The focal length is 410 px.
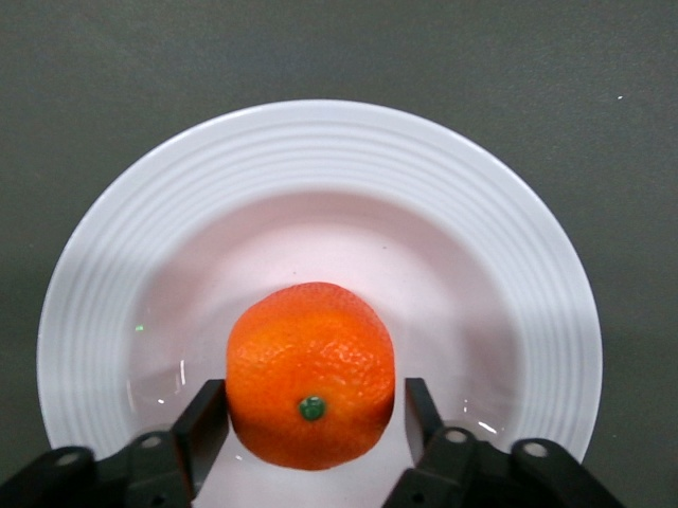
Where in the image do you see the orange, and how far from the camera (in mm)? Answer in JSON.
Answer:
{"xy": [310, 389], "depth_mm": 128}

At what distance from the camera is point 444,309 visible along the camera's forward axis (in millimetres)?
173

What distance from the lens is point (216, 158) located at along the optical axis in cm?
14.5

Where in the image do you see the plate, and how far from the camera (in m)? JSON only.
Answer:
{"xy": [318, 170], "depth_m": 0.149}

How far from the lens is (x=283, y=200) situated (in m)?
0.155

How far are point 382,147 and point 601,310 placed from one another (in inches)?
5.13

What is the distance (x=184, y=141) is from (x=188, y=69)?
0.049 meters

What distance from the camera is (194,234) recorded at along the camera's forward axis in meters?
0.155

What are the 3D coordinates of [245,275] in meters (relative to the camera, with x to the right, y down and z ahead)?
(-0.041, 0.007, 0.173)

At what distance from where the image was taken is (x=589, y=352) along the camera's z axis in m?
0.155

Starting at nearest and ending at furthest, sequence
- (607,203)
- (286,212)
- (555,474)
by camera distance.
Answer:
(555,474) → (286,212) → (607,203)

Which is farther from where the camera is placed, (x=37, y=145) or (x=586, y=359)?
(x=37, y=145)

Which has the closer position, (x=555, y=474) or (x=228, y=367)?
(x=555, y=474)

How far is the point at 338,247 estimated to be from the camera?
171mm

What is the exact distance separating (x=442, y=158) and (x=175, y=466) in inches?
4.90

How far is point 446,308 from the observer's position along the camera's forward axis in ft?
0.567

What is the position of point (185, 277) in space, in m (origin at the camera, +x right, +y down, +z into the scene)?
(-0.063, 0.008, 0.164)

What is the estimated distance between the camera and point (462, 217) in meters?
0.152

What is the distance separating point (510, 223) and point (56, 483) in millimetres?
154
